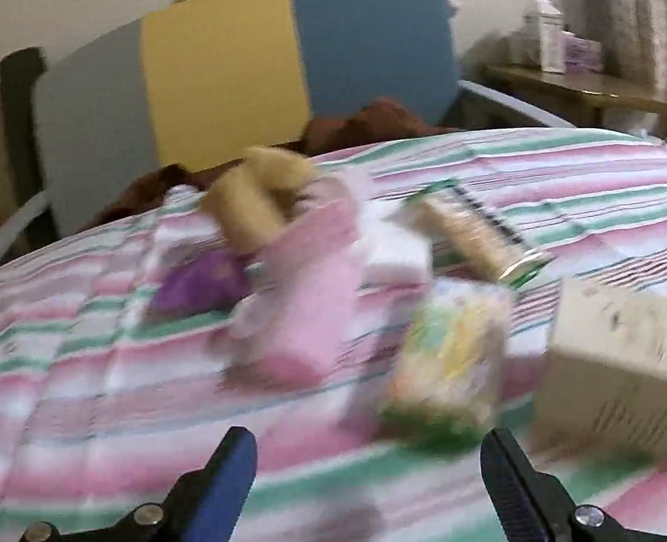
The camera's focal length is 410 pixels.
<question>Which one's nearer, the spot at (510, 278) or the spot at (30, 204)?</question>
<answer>The spot at (510, 278)</answer>
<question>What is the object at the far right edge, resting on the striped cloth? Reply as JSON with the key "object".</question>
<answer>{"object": "beige box"}</answer>
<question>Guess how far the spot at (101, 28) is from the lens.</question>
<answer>Around 0.949 metres</answer>
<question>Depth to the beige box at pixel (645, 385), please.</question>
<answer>Around 0.117 metres</answer>
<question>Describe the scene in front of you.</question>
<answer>Several small items, including a pink cylindrical object, a purple item, wrapped packets and a pale box, lie on a cloth with pink, green and white stripes. Behind them is a backrest with grey, yellow and blue panels, and a small wooden table stands at the upper right. The two dark fingers of your gripper show at the bottom, and the view is somewhat blurred.</answer>
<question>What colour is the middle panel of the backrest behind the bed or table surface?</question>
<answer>Yellow</answer>
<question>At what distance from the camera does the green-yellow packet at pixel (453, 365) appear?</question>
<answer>Around 0.177 metres</answer>
